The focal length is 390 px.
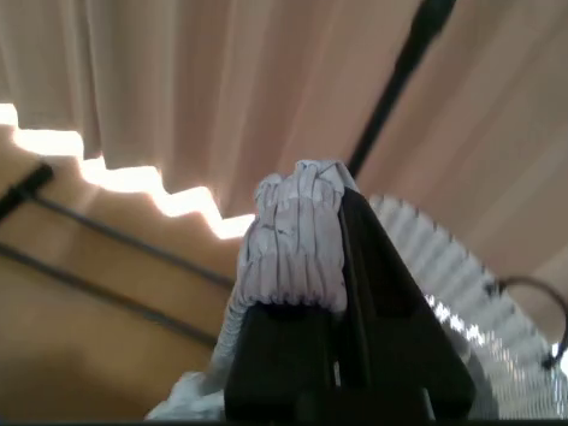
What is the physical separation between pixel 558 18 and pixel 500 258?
553 millimetres

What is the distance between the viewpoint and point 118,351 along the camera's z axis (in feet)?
2.806

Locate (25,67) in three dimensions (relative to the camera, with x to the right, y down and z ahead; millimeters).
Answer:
(-642, -362, 981)

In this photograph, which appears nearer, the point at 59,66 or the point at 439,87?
the point at 439,87

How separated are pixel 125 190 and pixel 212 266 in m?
0.346

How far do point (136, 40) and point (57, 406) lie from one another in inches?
29.97

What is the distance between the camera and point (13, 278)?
89.7 cm

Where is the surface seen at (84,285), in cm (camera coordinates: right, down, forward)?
(-46.7, 17.2, 92.7)

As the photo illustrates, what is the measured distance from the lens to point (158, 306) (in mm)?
941

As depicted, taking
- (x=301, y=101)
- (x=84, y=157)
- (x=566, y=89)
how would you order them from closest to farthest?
(x=566, y=89)
(x=301, y=101)
(x=84, y=157)

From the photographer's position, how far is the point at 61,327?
0.858 meters

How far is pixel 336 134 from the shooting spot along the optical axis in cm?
82.5

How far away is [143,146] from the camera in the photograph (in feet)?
3.510

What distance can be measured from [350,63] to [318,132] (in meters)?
0.175

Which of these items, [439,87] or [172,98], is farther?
[172,98]

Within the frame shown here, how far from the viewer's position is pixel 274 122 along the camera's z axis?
0.882 m

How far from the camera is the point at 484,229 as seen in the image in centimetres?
89.0

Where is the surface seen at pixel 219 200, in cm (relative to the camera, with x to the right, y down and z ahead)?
(-17.5, -3.5, 108.4)

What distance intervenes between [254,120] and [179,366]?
568 mm

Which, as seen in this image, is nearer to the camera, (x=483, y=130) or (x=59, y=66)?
(x=483, y=130)

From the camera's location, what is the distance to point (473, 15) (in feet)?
1.996

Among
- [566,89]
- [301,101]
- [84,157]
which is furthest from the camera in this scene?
[84,157]

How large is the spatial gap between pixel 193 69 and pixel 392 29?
0.430 m
